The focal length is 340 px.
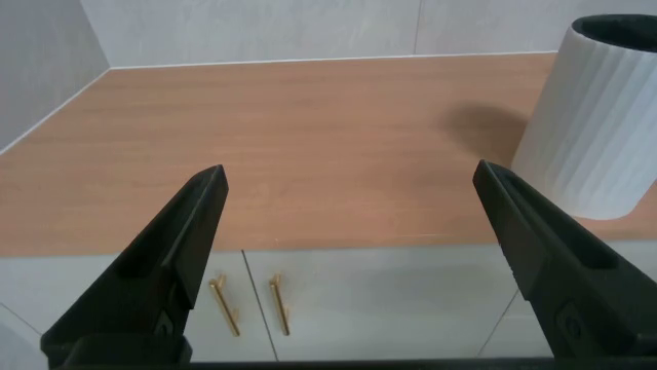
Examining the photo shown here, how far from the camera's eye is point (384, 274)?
46.6 cm

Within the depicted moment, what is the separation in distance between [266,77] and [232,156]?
13.44 inches

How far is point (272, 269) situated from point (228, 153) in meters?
0.214

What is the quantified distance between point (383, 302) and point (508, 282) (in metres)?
0.189

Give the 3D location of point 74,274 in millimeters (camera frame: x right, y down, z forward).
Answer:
(-328, 113, 432)

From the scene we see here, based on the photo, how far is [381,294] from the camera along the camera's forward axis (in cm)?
50.6

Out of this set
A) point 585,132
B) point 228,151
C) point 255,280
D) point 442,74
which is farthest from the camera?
point 442,74

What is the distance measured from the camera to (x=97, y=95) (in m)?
0.756

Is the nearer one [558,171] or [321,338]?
[558,171]

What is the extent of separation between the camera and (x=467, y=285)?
1.637 ft

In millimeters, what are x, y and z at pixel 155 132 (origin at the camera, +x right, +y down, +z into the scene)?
(-314, -103, 613)

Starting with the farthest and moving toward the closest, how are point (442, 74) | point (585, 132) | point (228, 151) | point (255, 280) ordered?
point (442, 74), point (228, 151), point (255, 280), point (585, 132)

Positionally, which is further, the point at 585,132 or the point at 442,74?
the point at 442,74

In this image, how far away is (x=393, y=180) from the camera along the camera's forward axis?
18.93 inches

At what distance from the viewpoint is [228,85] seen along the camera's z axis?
0.772 m

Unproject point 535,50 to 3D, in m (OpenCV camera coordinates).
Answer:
(0.561, -0.369, 0.893)

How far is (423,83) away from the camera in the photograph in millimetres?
755

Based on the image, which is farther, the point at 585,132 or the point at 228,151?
the point at 228,151

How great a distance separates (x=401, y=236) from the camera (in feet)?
1.310

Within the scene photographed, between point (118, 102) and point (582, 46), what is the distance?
2.649 ft

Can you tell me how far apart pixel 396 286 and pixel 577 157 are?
0.918ft

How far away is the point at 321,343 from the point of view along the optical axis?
631mm

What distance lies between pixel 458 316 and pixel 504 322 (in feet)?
0.332
